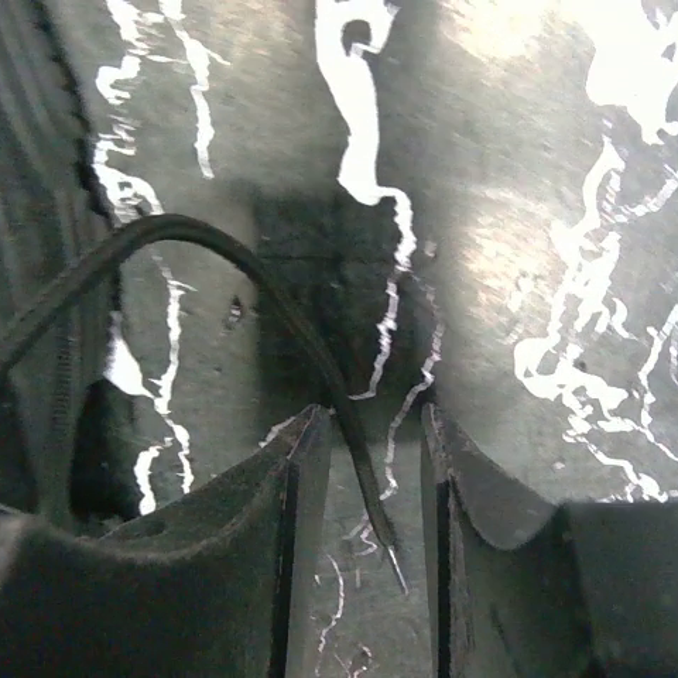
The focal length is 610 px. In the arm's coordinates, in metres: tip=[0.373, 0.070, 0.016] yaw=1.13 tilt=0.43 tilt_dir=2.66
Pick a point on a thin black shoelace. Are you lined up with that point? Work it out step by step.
Thin black shoelace: pixel (167, 226)
Going straight down, the gripper lands at: (371, 410)
Offset right in the image: about -0.042 m
Offset up in the image: about 0.047 m
Image right, in the arm's axes = (cos(yaw), sin(yaw)) = (cos(1.13), sin(1.13)) = (0.427, 0.904)
Image up, in the arm's axes = (-sin(yaw), cos(yaw)) = (-0.904, 0.427)
Move = offset right * image right + offset up * image up = -0.042 * (0.427, 0.904) + 0.047 * (-0.904, 0.427) = (-0.060, -0.018) m
Target = tip + move = (0.373, 0.070) + (-0.060, -0.018) = (0.313, 0.052) m
Length of the move = sqrt((-0.060)^2 + (-0.018)^2) = 0.063 m
Lined up (within 0.02 m)? 0.063 >= 0.02, so no
